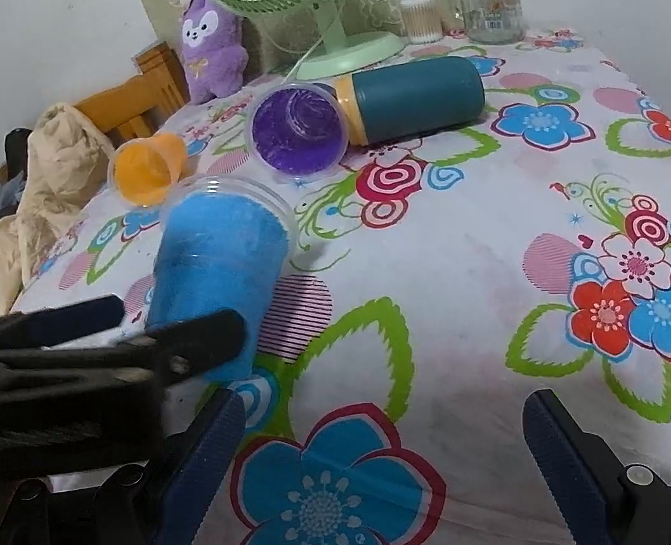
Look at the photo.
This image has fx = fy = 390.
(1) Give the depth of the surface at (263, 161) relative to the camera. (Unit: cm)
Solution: About 29.7 cm.
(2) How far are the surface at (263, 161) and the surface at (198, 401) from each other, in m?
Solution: About 0.190 m.
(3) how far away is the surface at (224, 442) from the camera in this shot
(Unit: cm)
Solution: About 9.8 cm.
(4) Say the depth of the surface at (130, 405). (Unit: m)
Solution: About 0.075 m.
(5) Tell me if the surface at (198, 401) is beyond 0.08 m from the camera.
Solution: Yep.
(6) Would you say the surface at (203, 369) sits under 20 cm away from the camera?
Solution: Yep.
